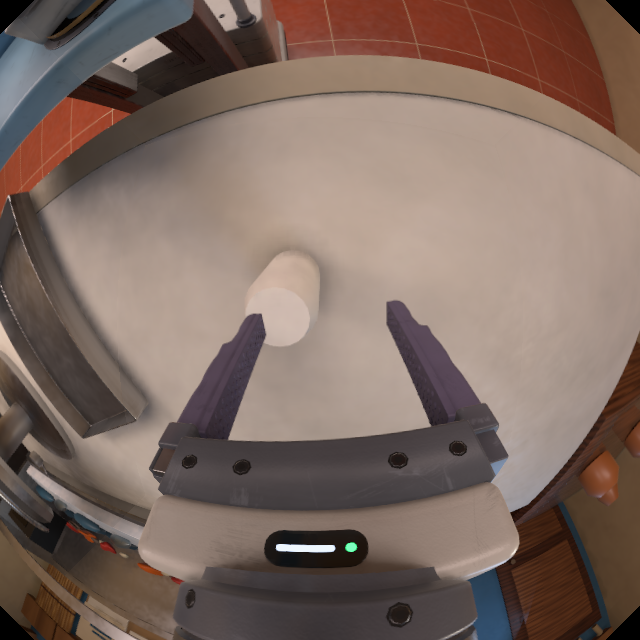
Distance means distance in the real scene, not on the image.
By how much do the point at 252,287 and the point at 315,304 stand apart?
58 millimetres

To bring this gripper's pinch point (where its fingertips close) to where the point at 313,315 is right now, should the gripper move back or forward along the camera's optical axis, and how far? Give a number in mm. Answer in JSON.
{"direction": "forward", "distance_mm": 57}

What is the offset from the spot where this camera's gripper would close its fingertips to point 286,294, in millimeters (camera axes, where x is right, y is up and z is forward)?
(-30, 20, 40)

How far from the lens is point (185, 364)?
40.2 centimetres

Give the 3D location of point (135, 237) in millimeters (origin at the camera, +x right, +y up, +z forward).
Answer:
(-277, 124, 306)

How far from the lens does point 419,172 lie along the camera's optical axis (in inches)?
10.66

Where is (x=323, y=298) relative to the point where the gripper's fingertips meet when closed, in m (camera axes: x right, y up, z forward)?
(0.002, 0.028, 0.179)

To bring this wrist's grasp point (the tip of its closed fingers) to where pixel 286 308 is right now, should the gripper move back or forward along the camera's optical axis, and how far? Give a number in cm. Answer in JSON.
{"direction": "forward", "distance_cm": 4.5}

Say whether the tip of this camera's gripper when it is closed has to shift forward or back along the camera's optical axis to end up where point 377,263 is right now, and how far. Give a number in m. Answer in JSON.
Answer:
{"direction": "forward", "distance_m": 0.157}

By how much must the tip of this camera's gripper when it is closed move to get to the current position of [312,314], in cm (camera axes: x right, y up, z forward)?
(-1.0, 0.4, 5.4)

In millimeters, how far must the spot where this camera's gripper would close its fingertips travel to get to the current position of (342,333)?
205

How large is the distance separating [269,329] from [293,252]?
0.12 m

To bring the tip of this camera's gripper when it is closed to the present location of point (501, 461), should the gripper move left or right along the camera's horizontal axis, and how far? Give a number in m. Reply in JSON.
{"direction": "right", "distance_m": 0.049}

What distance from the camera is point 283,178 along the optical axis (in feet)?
0.92

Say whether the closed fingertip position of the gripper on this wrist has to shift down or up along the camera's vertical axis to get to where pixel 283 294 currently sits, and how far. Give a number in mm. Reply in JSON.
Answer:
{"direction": "up", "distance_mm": 20}

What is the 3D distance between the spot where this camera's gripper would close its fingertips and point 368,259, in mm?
183

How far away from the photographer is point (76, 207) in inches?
10.77

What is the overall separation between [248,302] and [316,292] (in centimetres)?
6.5

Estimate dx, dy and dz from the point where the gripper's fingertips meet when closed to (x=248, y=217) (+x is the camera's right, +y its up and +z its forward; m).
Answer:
(-0.093, 0.128, 0.132)

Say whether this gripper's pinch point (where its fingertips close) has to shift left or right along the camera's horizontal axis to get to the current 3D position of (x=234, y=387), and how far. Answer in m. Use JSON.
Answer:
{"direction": "left", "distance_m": 0.041}
